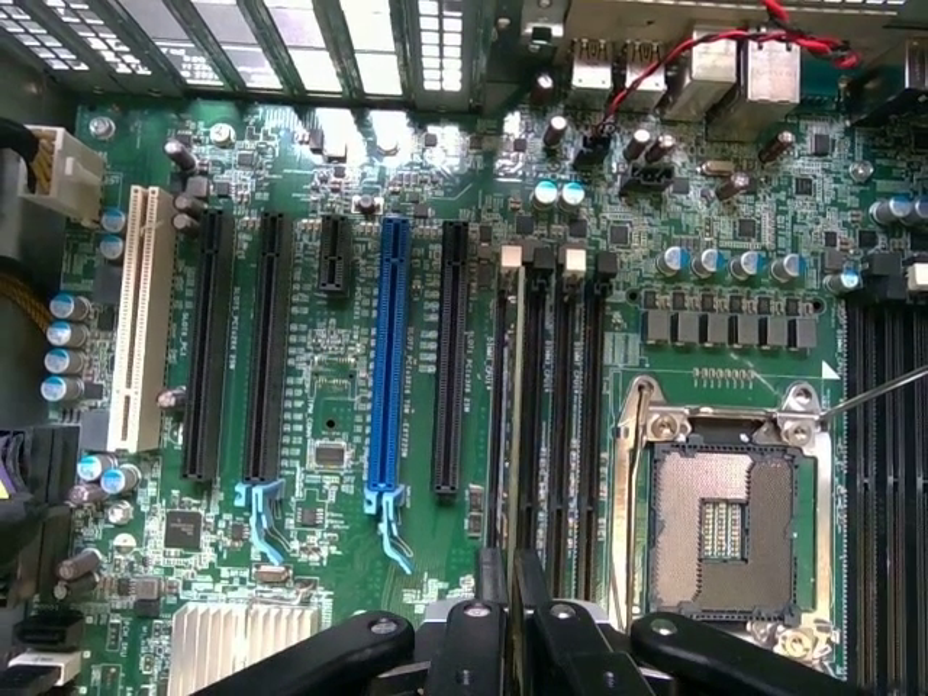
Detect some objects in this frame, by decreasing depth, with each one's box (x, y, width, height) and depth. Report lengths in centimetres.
1. green motherboard: [54, 102, 860, 593]; 20.2 cm
2. black expansion slot: [847, 299, 81, 396]; 19.7 cm
3. black memory slot: [545, 278, 31, 319]; 19.6 cm
4. black memory slot: [847, 306, 30, 380]; 19.4 cm
5. black expansion slot: [432, 222, 36, 280]; 19.4 cm
6. black expansion slot: [242, 213, 52, 270]; 19.4 cm
7. black memory slot: [484, 290, 25, 258]; 19.3 cm
8. black expansion slot: [183, 210, 52, 273]; 19.1 cm
9. black expansion slot: [316, 215, 36, 84]; 19.1 cm
10. black expansion slot: [574, 252, 44, 350]; 18.9 cm
11. black expansion slot: [515, 246, 40, 304]; 18.6 cm
12. blue expansion slot: [364, 218, 48, 355]; 18.4 cm
13. white expansion slot: [107, 186, 68, 266]; 18.3 cm
14. white power connector: [19, 125, 87, 101]; 18.1 cm
15. silver heatsink: [168, 603, 151, 93]; 18.1 cm

